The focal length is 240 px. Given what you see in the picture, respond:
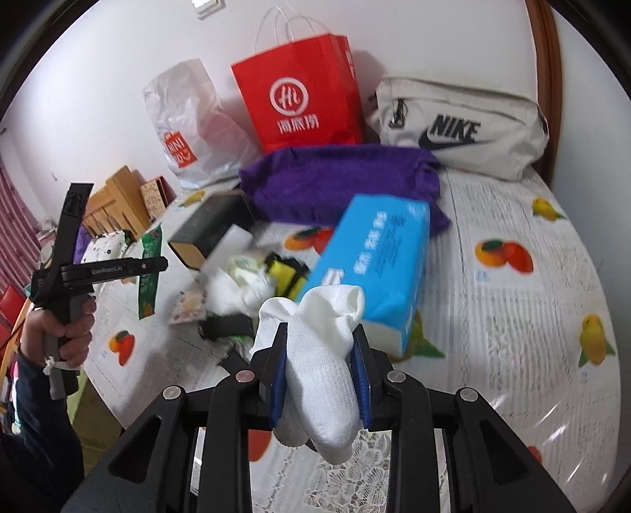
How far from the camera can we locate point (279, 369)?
3.18 inches

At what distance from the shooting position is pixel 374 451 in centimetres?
14.4

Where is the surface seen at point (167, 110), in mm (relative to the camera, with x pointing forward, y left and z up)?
(375, 342, 353)

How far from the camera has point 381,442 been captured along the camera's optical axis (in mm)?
147

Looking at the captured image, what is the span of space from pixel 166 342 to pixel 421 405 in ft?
1.005

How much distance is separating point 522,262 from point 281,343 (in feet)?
0.949

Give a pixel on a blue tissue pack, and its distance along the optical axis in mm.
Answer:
[378, 261], 195 mm

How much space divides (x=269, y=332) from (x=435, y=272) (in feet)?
0.640

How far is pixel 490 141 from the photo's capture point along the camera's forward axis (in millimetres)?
301

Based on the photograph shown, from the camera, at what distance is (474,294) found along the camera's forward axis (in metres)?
0.213

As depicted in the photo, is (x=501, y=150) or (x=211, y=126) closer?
(x=501, y=150)

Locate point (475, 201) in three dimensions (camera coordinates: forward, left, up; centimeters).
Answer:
(30.6, -23.5, 10.2)

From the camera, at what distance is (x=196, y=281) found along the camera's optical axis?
0.321 metres

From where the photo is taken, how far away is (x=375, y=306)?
17.1 cm

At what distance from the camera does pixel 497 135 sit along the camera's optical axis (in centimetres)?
29.0

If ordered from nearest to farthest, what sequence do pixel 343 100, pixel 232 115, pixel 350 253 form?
pixel 350 253, pixel 343 100, pixel 232 115

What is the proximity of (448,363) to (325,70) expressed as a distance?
487 millimetres

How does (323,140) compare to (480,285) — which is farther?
(323,140)
